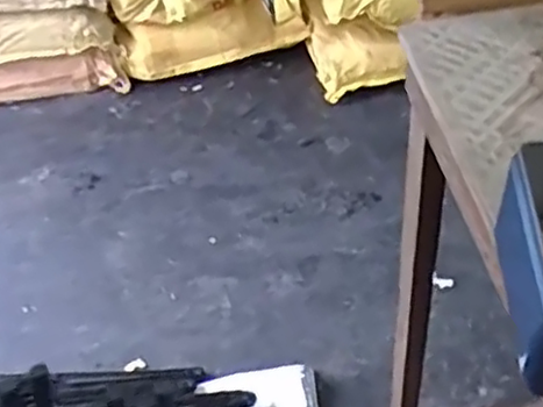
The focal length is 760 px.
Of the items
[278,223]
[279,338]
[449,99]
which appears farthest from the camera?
[278,223]

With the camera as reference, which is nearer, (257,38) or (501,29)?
(501,29)

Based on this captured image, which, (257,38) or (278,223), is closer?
(278,223)

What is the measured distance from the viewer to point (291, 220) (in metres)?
1.477

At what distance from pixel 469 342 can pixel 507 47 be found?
889 mm

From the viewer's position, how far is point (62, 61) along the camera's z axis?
170.5 cm

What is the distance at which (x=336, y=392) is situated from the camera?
1.219 metres

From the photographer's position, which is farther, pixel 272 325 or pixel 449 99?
pixel 272 325

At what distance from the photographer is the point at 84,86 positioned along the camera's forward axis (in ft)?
5.823

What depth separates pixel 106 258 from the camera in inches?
58.93

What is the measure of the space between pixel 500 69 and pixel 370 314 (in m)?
0.890

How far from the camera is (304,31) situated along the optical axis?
1.727 meters

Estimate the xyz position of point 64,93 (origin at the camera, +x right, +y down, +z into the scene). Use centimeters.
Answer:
(-46.8, -25.3, 178.7)

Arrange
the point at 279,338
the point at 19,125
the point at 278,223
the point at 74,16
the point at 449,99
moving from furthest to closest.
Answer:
the point at 19,125 > the point at 74,16 > the point at 278,223 > the point at 279,338 > the point at 449,99

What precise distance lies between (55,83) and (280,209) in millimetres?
639

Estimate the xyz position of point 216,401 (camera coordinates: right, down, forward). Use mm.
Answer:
(-77, 290, 1160)

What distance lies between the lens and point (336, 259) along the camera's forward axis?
138.5cm

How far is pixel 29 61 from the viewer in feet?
5.566

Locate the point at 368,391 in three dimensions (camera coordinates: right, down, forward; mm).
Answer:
(151, 291, 1191)

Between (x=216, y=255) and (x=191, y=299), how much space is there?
9.9cm

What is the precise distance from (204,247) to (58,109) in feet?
1.927

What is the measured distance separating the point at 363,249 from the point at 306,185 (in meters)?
0.249

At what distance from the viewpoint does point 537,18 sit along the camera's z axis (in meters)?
0.483
